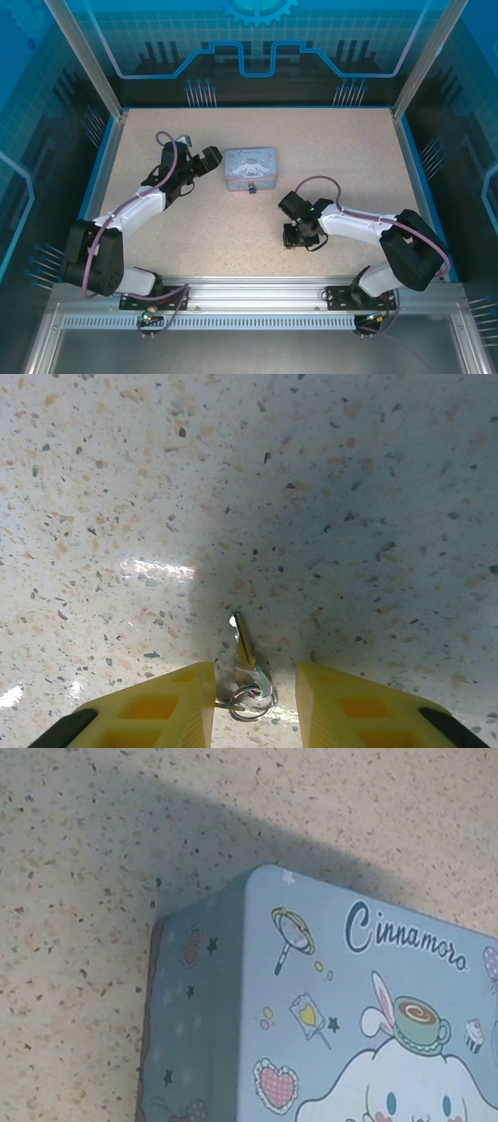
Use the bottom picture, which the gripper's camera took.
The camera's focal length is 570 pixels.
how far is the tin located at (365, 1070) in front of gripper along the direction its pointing 3.6 in
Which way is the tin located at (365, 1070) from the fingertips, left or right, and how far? Right by 1.6 in
